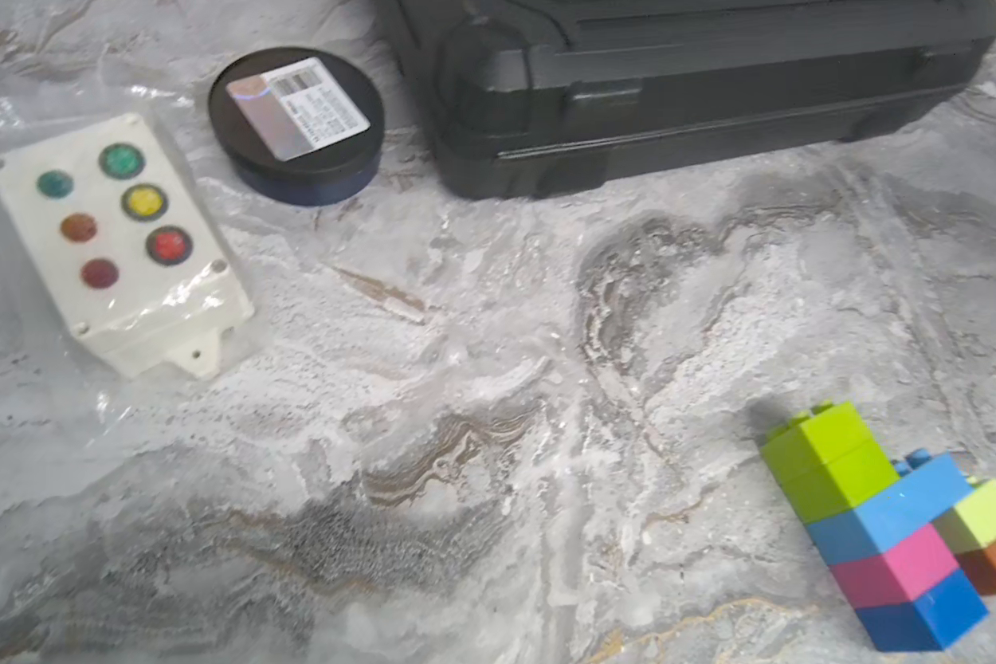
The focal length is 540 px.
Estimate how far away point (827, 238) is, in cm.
31.9
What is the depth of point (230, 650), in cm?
18.8
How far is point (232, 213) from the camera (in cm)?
25.4
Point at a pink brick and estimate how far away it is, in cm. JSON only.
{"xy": [894, 577], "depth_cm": 21.3}
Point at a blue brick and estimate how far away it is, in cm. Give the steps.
Position in the image: (857, 534)
Edges: (821, 553), (959, 470)
Apparent size = √((959 − 821)² + (553 − 470)²) = 161 px
Actual size ≈ 6.9 cm
Depth = focal length × actual size / apparent size = 540 × 6.9 / 161 = 23.1 cm
